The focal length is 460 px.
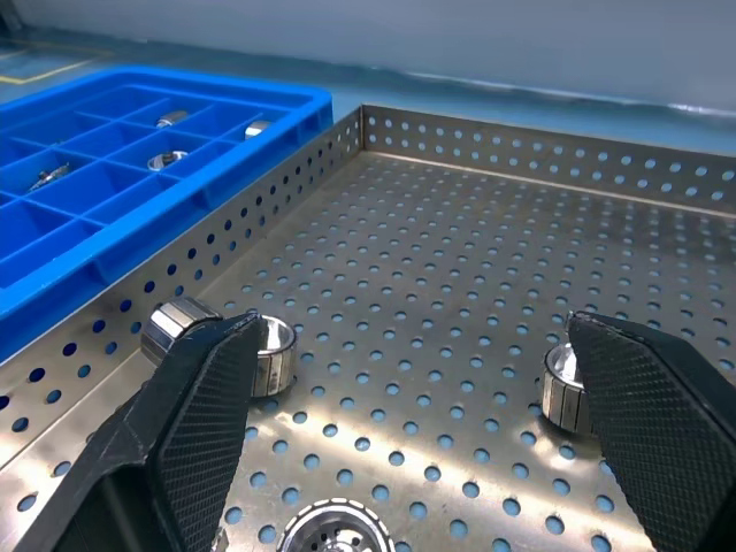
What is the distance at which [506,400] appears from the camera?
0.245 meters

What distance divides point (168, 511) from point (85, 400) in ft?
0.728

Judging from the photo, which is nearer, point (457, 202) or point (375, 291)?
point (375, 291)

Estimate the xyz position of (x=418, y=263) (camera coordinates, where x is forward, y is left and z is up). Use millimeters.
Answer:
(343, -41, 9)

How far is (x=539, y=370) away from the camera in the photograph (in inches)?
10.26

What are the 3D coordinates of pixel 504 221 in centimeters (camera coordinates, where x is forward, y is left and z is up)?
(38.9, -12.0, 4.7)

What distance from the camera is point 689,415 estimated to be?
65 millimetres

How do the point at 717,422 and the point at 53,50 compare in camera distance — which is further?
the point at 53,50

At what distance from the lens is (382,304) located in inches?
12.14

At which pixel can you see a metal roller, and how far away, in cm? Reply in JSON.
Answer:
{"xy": [335, 533], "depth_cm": 18.4}

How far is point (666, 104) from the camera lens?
1.861 feet

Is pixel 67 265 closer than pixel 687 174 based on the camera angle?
Yes

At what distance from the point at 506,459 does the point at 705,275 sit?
230 mm

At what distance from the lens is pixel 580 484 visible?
0.205m

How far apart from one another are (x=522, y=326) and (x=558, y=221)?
0.140 m

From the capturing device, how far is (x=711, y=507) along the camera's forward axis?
6.1cm

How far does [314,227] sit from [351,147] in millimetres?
128

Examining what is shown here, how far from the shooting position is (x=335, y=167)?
17.65 inches
